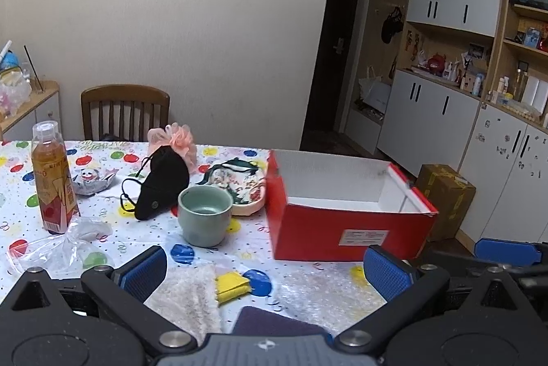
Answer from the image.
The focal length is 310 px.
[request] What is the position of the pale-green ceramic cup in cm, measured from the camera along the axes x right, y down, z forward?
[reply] (-9.8, 4.0, 52.1)
